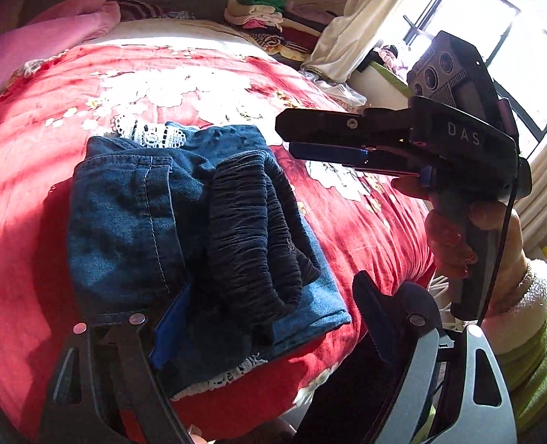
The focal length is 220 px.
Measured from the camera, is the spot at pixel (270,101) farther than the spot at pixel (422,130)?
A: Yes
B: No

A

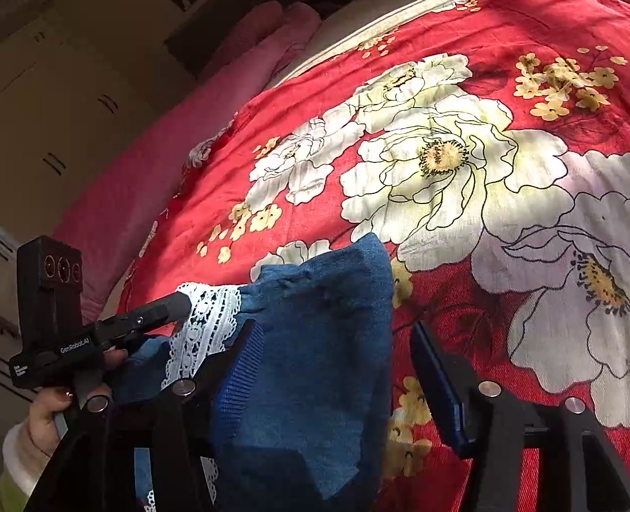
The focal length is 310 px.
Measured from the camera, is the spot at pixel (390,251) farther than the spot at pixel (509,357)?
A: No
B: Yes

B

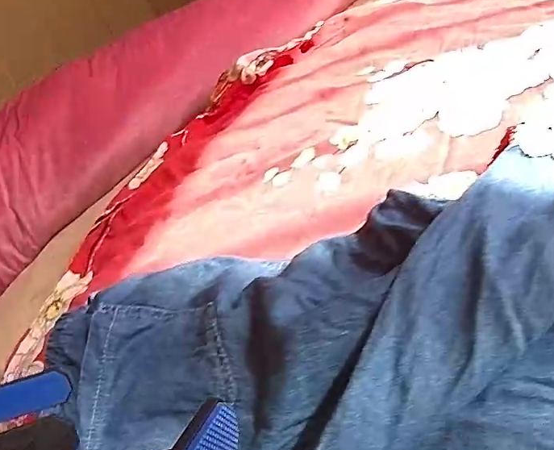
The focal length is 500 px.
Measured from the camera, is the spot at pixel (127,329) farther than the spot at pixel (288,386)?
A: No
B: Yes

B

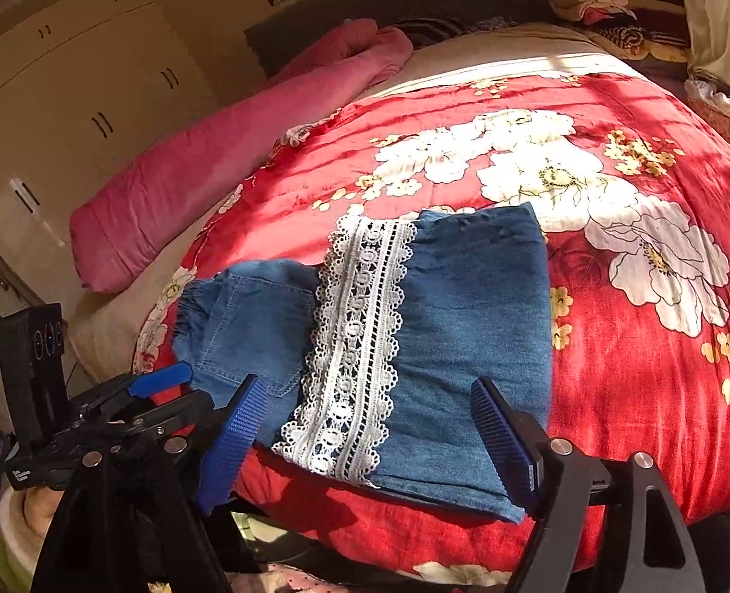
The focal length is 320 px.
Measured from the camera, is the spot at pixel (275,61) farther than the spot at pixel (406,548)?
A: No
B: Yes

B

